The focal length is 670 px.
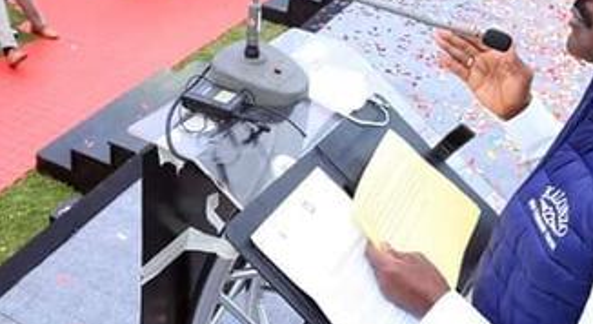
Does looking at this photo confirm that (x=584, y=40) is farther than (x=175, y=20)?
No

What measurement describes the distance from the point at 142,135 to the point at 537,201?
2.99 meters

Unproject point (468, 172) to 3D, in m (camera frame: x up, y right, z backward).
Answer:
(-0.05, 0.97, -4.14)

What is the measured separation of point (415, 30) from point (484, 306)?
5.19 m

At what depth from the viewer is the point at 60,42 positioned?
5648 mm

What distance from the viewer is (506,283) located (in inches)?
44.9

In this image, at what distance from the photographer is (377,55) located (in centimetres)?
553

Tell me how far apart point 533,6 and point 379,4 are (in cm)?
629

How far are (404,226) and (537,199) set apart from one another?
21cm

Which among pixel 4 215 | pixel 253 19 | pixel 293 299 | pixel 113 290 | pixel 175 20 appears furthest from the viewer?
pixel 175 20

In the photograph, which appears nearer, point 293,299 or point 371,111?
point 293,299

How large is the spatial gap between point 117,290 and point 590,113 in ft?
7.40

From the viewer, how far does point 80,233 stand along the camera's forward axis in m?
3.18

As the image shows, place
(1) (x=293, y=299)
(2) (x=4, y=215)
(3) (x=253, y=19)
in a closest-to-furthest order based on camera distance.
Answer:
(1) (x=293, y=299)
(3) (x=253, y=19)
(2) (x=4, y=215)

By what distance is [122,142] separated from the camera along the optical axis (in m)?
3.74

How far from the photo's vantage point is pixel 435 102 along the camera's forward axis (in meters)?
4.99

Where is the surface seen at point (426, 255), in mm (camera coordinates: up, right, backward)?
(-141, 190, -1075)

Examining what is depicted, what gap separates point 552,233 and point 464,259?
25 cm

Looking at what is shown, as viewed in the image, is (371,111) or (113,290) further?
(113,290)

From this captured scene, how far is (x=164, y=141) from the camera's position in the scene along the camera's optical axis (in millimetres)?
1177

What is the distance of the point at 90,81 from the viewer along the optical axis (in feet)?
16.8

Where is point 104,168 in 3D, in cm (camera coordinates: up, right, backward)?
(-4, -111, -374)

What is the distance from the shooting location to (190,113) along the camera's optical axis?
119cm
